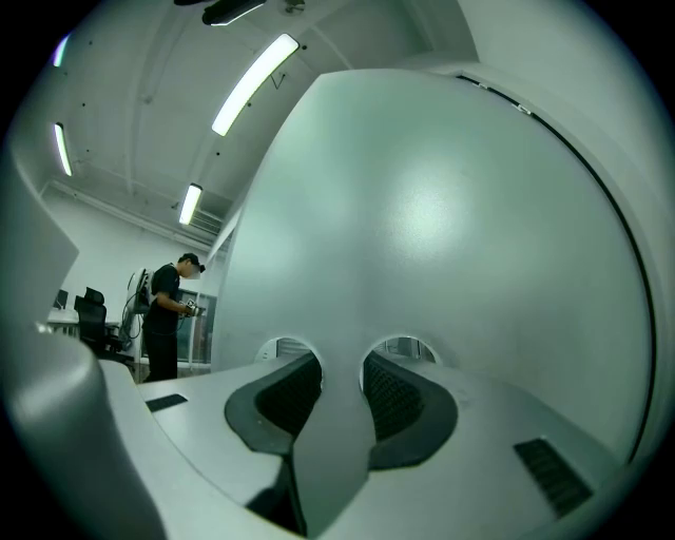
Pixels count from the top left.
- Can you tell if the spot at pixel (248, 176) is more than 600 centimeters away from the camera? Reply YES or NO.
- NO
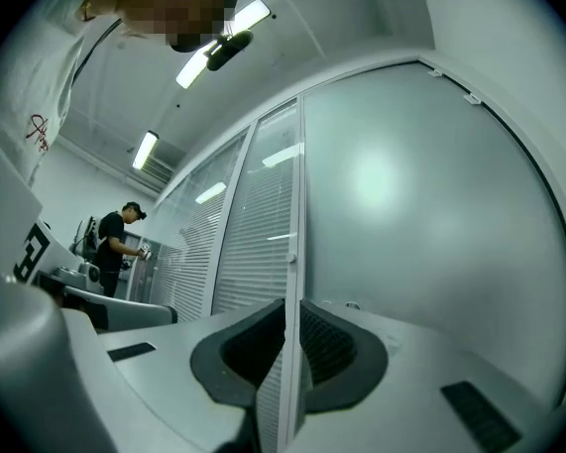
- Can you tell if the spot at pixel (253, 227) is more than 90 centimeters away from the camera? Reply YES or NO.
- NO
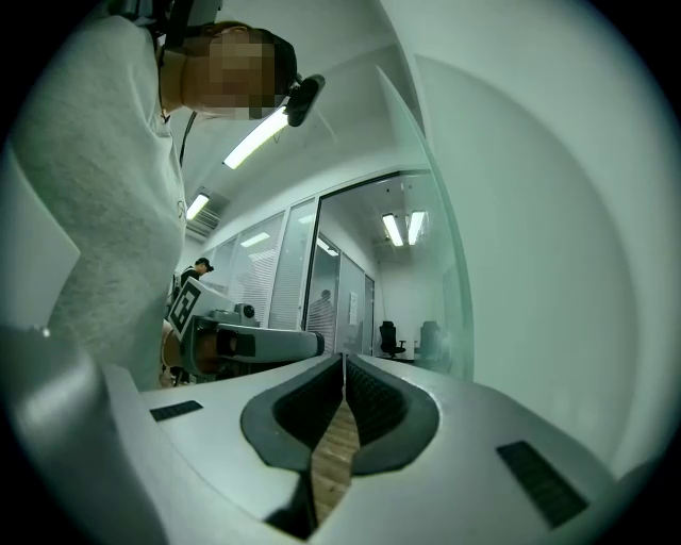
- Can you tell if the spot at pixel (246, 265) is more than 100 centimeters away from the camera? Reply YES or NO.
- YES
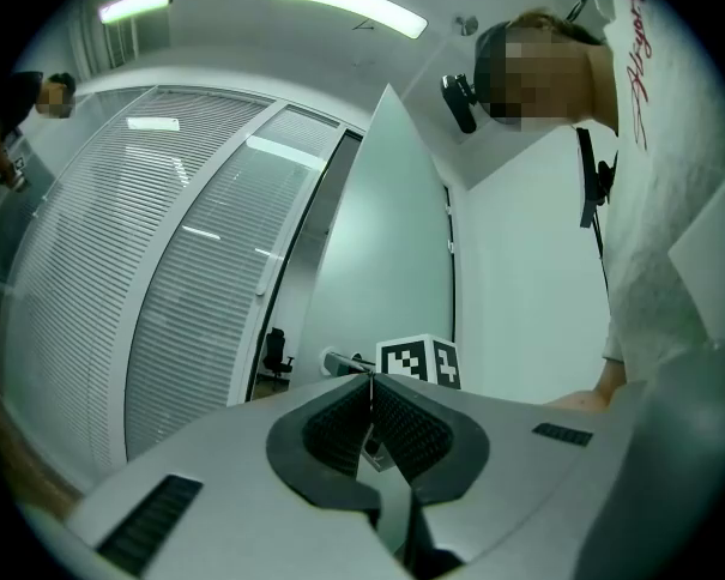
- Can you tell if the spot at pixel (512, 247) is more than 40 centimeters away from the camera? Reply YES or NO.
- YES
